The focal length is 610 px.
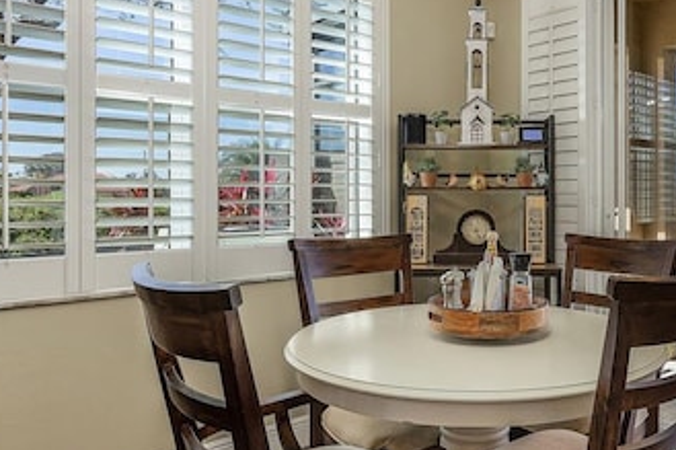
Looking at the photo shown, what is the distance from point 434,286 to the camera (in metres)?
3.55

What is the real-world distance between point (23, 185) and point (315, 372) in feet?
4.81

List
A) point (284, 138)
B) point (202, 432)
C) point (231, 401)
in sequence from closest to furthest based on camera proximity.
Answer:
point (231, 401) < point (202, 432) < point (284, 138)

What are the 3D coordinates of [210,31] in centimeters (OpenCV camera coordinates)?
(-53, -85, 280)

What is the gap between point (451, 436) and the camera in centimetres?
182

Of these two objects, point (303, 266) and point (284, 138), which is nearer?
point (303, 266)

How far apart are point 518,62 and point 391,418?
8.90 ft

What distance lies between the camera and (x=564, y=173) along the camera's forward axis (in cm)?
326

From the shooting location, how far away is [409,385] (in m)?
1.39

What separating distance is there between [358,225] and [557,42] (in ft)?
4.96

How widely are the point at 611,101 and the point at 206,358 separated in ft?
8.79

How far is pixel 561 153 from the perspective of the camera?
10.7 feet

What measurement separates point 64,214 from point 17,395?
66cm

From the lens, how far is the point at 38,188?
247cm

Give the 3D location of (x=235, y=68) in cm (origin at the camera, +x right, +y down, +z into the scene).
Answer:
(-44, -71, 287)

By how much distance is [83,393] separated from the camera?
103 inches

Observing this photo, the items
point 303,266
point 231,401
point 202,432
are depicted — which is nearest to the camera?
point 231,401

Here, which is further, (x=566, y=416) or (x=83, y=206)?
(x=83, y=206)

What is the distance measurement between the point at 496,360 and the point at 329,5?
7.16 feet

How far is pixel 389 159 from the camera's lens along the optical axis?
3.38 metres

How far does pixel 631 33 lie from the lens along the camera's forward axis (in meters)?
3.01

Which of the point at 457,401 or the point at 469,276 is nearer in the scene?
the point at 457,401

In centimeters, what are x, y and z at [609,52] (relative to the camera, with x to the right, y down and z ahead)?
(147, -94, 307)
